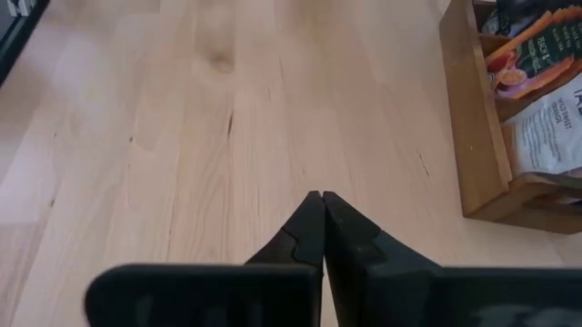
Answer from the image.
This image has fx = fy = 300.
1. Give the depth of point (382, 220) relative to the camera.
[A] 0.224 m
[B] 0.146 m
A
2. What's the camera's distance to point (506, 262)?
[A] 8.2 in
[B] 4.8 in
A
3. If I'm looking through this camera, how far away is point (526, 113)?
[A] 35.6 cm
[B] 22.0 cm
B
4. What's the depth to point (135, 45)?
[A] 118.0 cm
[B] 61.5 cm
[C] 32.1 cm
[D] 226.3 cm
C
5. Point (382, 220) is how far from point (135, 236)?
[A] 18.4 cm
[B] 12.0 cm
A
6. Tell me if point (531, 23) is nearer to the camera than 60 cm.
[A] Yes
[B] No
A
